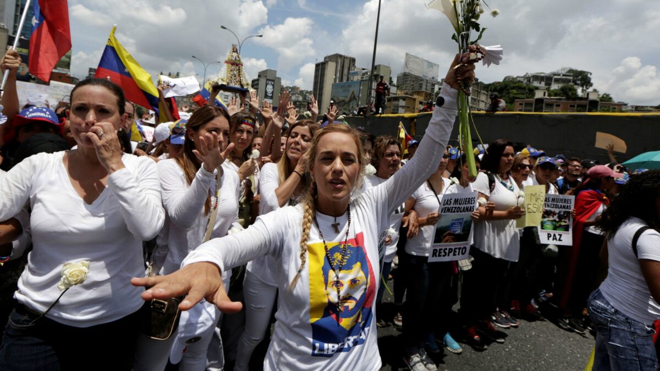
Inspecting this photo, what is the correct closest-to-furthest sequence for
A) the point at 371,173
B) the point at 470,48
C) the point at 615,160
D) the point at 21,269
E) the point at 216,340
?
the point at 470,48 → the point at 21,269 → the point at 216,340 → the point at 371,173 → the point at 615,160

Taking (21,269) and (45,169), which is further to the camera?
(21,269)

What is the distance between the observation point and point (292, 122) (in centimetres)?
505

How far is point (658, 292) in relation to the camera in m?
2.26

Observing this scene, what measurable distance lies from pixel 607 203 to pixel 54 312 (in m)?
6.23

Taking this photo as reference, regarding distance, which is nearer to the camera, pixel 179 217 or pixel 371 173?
pixel 179 217

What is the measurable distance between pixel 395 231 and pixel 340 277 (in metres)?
2.16

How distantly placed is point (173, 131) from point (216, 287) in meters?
2.64

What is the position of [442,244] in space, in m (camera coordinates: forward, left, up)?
(3.64, -1.17, -0.61)

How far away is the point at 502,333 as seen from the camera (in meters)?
4.34

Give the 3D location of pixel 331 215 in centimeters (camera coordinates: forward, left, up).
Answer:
(184, -1, -16)

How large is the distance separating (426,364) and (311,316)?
2401 mm

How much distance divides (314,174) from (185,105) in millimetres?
11275

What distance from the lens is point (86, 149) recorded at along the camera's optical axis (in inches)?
72.6

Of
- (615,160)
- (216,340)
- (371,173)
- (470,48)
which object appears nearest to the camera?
(470,48)

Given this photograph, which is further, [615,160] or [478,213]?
[615,160]

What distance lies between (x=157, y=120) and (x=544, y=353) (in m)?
7.36

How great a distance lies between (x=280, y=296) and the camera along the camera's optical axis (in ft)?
5.74

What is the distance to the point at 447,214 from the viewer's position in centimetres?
365

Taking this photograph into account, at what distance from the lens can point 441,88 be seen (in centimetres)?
185

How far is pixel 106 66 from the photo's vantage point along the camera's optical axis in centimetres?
586

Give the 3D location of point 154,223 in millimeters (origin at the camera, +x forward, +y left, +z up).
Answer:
(1822, 910, -197)

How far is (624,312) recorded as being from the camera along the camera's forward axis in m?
2.48
